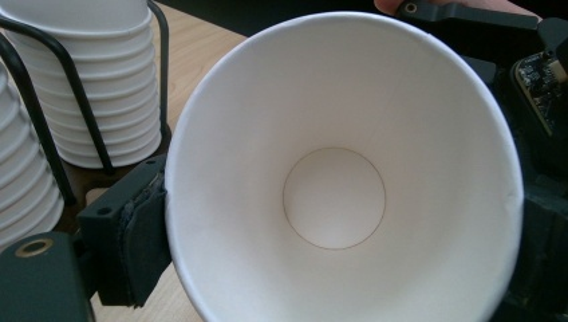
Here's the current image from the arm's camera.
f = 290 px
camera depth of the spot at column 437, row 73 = 7 centimetres
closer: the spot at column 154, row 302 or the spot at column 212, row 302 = The spot at column 212, row 302
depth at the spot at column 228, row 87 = 8 centimetres
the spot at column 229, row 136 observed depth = 9 centimetres
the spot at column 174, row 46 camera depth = 45 centimetres
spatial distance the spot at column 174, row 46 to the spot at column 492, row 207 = 47 centimetres
